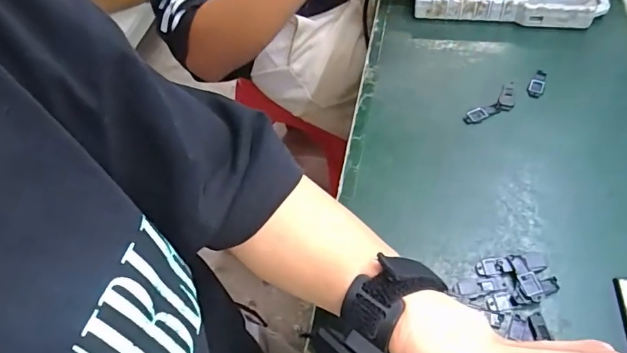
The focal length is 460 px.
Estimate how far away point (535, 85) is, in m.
0.480
